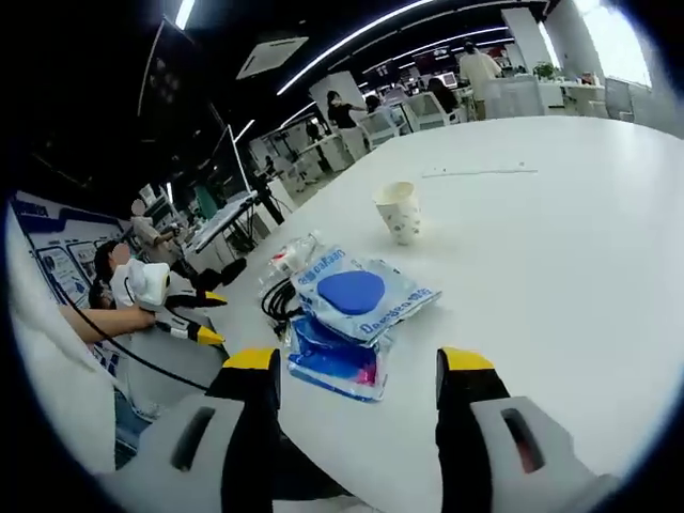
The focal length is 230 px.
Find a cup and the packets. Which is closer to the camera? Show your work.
Cup: at (400, 210), depth ≈ 30.6 cm
Packets: at (359, 304), depth ≈ 24.4 cm
Compare the depths: 24.4 < 30.6
Answer: packets
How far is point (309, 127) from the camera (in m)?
4.46
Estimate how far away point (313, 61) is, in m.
3.36
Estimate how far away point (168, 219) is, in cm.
365.8
